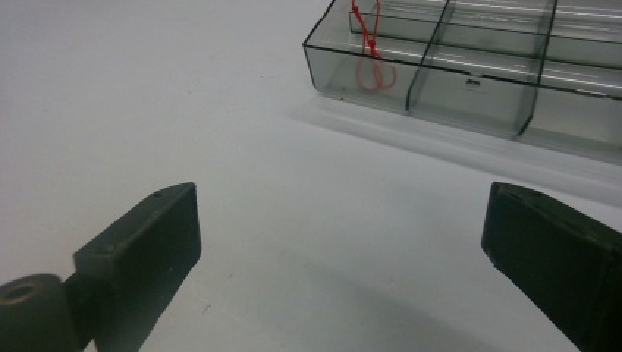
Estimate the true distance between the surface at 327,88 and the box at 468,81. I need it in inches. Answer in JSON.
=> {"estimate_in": 3.3}
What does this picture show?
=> A gripper's two dark fingers are held over a white surface, with a clear divided container holding a red string near the top right.
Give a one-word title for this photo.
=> Organizer
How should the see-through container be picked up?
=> Gently, by its side walls.
